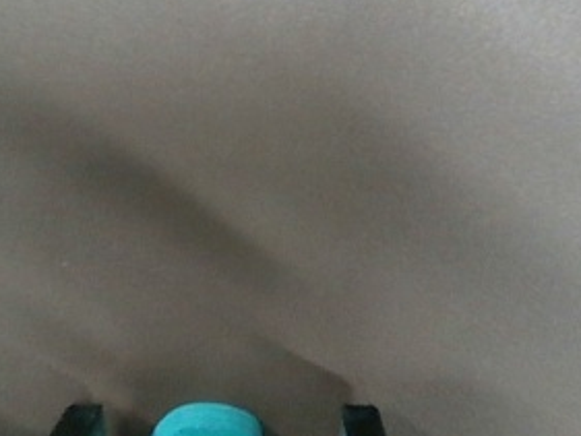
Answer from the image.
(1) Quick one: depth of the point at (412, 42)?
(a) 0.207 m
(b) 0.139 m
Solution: b
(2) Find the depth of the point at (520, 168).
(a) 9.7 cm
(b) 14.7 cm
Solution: b
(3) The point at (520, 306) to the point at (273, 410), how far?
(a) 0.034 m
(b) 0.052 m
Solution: b
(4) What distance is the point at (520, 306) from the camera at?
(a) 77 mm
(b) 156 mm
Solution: b
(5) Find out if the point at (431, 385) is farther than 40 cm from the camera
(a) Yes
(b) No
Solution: b
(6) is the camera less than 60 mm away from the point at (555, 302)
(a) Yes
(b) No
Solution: b
